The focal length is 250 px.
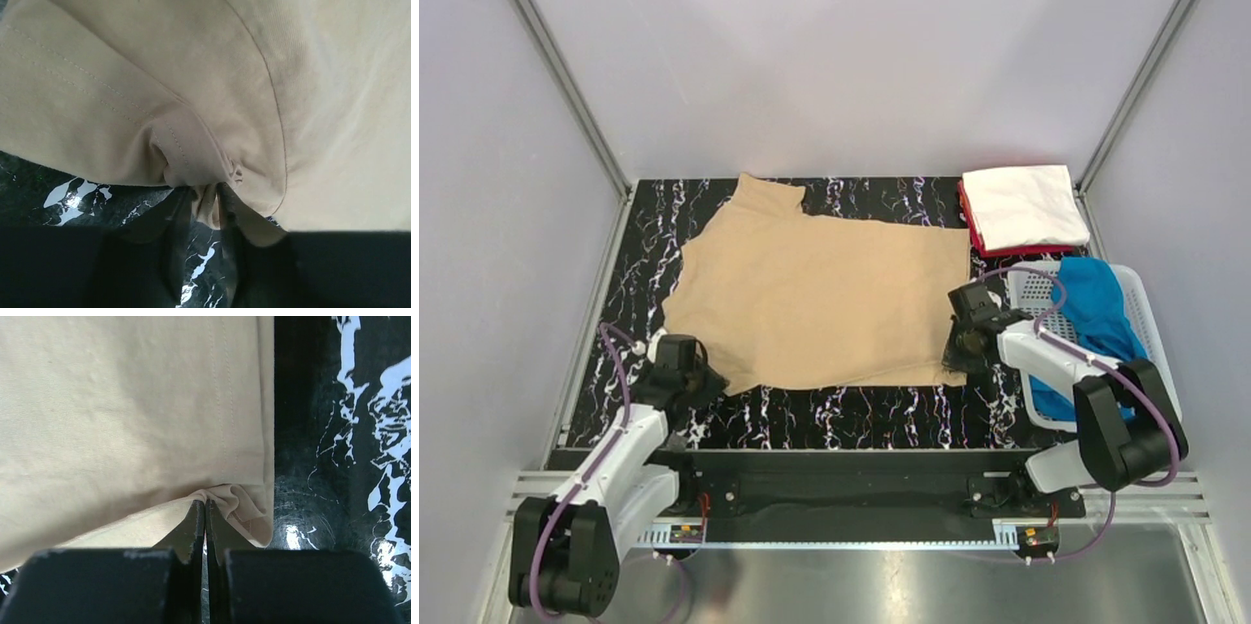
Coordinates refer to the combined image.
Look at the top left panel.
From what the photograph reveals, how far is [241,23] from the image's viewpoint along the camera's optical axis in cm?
12.1

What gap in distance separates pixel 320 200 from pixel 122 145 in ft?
0.58

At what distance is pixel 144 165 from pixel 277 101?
84 mm

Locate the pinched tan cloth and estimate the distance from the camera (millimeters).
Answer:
(209, 205), 147 millimeters

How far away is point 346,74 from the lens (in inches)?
6.74

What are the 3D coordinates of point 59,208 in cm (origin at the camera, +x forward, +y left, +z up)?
(12.6, 7.5, -2.6)

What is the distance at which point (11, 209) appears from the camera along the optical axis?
0.382 ft

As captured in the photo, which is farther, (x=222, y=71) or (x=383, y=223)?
(x=383, y=223)

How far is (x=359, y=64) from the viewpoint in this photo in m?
0.18

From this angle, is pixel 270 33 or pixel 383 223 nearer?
pixel 270 33

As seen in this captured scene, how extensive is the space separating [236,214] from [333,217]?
0.612ft

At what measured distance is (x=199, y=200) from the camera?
14.9cm

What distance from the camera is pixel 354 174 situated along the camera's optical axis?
0.23 m

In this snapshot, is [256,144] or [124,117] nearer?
[124,117]

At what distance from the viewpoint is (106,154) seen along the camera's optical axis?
120 millimetres

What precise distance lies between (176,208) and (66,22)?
8.7cm

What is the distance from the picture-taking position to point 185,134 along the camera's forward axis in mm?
124

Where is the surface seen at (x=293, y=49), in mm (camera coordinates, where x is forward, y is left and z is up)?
(135, -47, 58)
